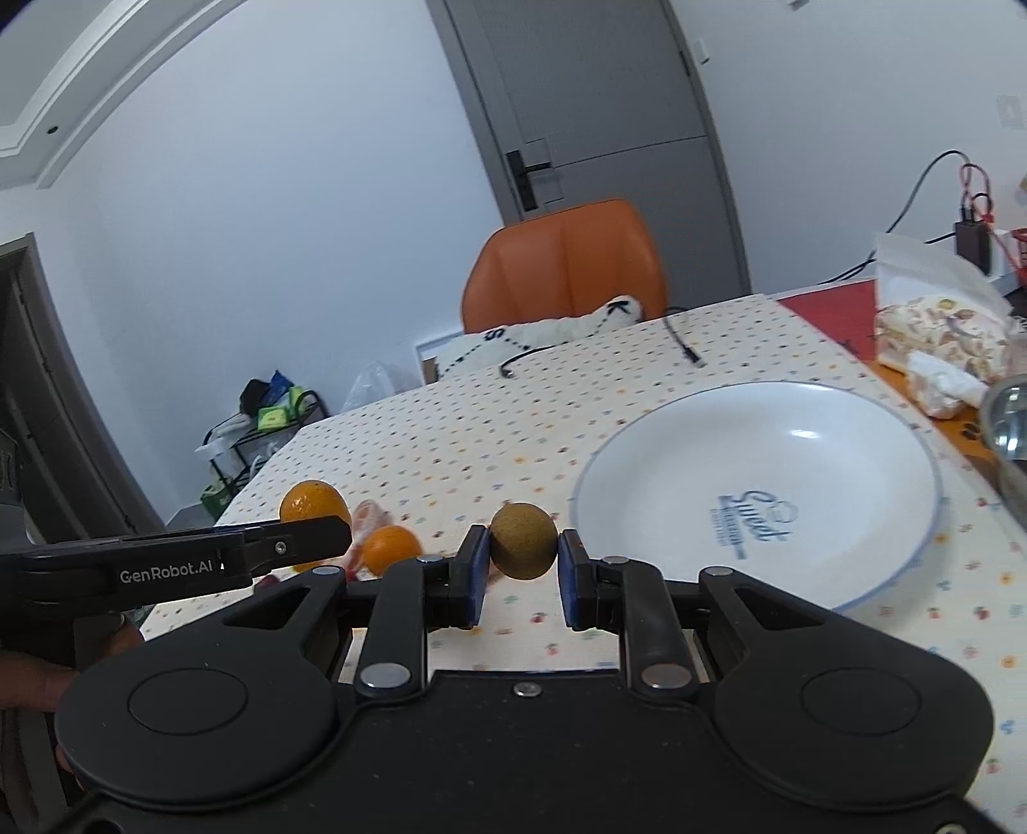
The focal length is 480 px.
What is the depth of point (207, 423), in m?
2.082
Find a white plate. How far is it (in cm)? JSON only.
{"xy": [803, 487], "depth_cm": 25.4}
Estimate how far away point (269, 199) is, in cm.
163.1
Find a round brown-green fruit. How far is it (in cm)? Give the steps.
Pixel: (522, 545)
Endpoints: (523, 503), (523, 579)
Apparent size = 579 - 503 = 76 px
True size: about 2.2 cm
Distance = focal length * true size / apparent size = 480 * 2.2 / 76 = 13.9 cm
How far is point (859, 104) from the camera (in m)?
0.666
